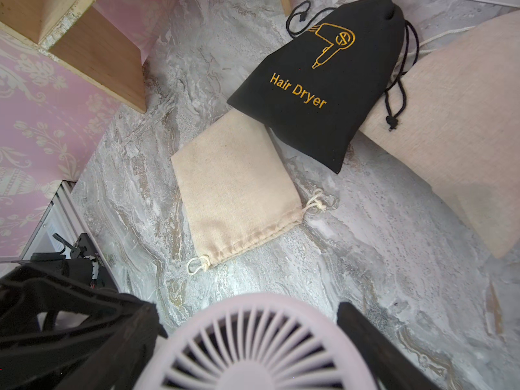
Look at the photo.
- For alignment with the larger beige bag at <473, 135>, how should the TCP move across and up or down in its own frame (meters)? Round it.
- 0.22 meters right / 0.04 meters up
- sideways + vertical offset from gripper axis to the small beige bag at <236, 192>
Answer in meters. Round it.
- 0.02 meters left / 0.09 meters down
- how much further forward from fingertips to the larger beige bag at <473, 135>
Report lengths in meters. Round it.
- 0.15 meters
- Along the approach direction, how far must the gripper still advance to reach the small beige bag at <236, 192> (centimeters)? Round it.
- 29 centimeters
